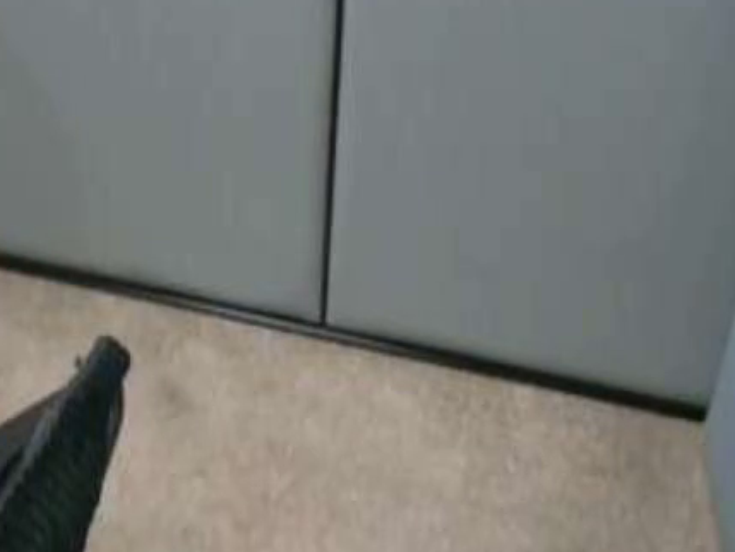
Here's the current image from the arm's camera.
### what depth is the spot at (x=271, y=215) at
86.7cm

### what depth is the spot at (x=509, y=333) at
86.4cm

### what depth is the spot at (x=549, y=496) at
74.3cm

### what depth is the spot at (x=696, y=336) at
82.9cm

### what depth is the spot at (x=708, y=240) at
79.5cm

### what depth is the spot at (x=636, y=55) at
75.6cm

### Would the spot at (x=552, y=163) be more than 100cm from the camera in this shot?
No

